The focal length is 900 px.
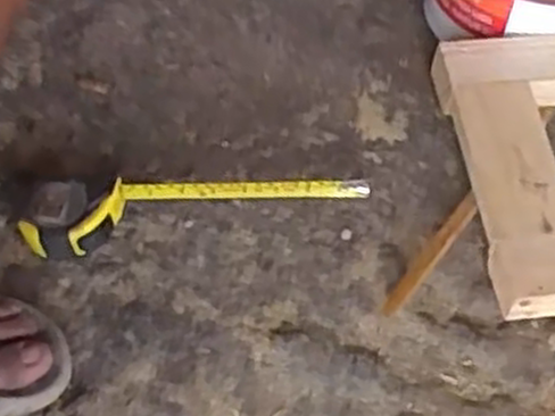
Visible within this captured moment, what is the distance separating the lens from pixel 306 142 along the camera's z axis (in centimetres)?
80.5

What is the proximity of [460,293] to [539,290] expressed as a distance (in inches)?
2.50

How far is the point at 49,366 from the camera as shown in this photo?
62.2 cm

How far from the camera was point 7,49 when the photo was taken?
2.806 ft

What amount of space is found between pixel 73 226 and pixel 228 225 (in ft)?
0.419

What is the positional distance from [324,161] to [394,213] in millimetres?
78

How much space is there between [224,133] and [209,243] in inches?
4.62

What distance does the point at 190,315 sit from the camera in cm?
68.1

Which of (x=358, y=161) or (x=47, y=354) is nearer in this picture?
(x=47, y=354)

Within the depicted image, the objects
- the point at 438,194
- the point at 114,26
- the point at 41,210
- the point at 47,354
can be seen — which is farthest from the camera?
the point at 114,26

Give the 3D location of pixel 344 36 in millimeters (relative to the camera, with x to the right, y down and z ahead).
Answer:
(66, -167, 912)

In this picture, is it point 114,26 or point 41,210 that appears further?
point 114,26

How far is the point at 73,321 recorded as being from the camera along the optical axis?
2.227 ft

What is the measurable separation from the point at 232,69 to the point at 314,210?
0.183 metres

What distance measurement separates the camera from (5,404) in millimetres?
611

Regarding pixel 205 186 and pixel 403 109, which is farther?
pixel 403 109

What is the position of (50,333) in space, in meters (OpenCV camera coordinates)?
(-0.166, 0.092, 0.649)

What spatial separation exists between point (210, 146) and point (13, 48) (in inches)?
8.69

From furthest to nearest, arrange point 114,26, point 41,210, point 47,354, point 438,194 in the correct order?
point 114,26 → point 438,194 → point 41,210 → point 47,354

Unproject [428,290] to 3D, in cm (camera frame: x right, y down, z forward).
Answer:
(12.1, 6.7, 71.8)

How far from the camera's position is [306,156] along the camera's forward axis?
79.3cm

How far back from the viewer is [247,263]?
71.9 centimetres

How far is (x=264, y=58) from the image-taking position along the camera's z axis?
2.857 ft
